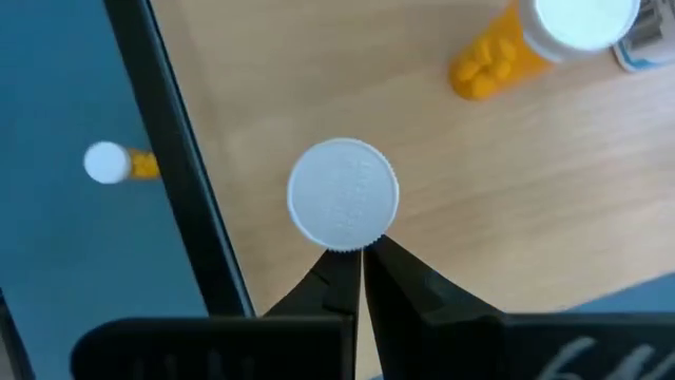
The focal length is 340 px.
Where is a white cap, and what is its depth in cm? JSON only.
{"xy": [343, 184], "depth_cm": 8.5}
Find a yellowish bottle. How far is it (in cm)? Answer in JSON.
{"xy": [546, 32], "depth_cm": 8.5}
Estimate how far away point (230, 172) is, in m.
0.141
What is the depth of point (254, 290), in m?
0.142
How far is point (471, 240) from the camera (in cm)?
14.5
